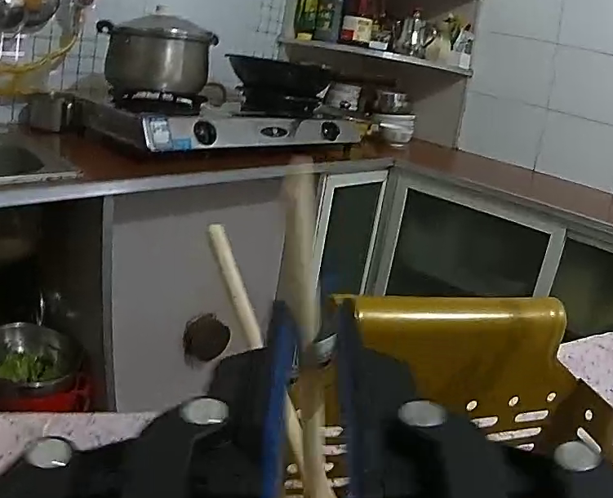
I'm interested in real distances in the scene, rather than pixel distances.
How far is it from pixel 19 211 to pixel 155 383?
54.5 centimetres

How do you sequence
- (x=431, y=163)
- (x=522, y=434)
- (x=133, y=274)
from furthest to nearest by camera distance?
(x=431, y=163) > (x=133, y=274) > (x=522, y=434)

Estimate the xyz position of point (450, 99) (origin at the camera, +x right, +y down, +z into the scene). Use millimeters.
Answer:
(573, -587, 1886)

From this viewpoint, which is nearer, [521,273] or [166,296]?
[166,296]

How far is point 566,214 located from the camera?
3.802 feet

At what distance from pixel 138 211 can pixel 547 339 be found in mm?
849

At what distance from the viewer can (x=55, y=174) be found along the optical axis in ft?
2.483

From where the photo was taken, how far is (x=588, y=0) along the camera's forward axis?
4.731 feet

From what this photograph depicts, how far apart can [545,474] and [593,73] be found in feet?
6.073

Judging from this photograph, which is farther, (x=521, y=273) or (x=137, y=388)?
(x=521, y=273)

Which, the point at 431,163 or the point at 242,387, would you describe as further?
the point at 431,163

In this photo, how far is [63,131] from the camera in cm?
109.9

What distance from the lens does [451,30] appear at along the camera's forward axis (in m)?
1.707

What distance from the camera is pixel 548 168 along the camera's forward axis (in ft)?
5.544

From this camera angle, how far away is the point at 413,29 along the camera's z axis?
164.6cm

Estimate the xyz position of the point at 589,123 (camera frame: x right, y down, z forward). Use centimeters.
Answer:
(100.9, -42.2, 155.2)

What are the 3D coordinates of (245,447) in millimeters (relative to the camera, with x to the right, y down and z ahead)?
(-10, 31, 75)

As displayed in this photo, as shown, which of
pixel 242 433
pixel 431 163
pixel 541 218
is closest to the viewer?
pixel 242 433

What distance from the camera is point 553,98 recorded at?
1619 mm

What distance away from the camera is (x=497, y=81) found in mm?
1747

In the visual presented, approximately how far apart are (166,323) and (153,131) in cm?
44.0

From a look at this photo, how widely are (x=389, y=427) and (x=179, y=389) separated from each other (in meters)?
1.220

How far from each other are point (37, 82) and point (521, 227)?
1.319 meters
